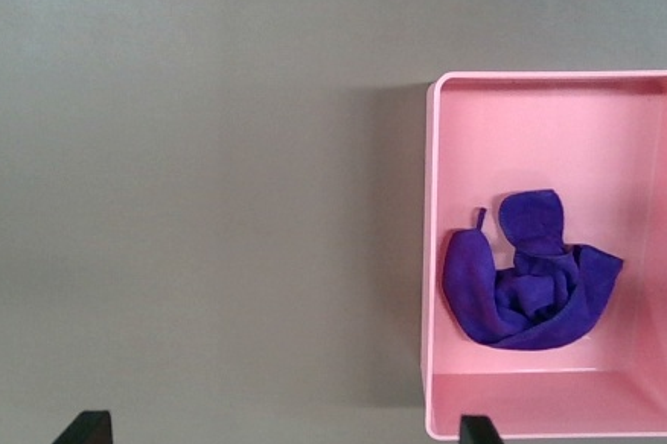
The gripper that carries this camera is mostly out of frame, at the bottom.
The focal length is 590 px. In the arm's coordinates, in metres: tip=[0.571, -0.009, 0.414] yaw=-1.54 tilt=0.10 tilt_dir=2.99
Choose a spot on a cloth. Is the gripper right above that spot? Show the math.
Cloth: at (529, 289)
Going straight down, the gripper lands at: (323, 183)
Gap right in the image ≈ 0.192 m
Gap up in the image ≈ -0.096 m
Image right, in the arm's axes = (cos(yaw), sin(yaw)) = (cos(-1.54), sin(-1.54)) = (0.031, -1.000)
Image up, in the arm's axes = (-sin(yaw), cos(yaw)) = (1.000, 0.031)
Move = gap right × image right + gap up × image up = 0.192 × (0.031, -1.000) + (-0.096) × (1.000, 0.031) = (-0.090, -0.195) m
New position = tip + move = (0.571, -0.009) + (-0.090, -0.195) = (0.481, -0.204) m
Length of the move = √((-0.090)² + (-0.195)²) = 0.215 m
Lined up (within 0.02 m)? 0.215 ≥ 0.02, so no
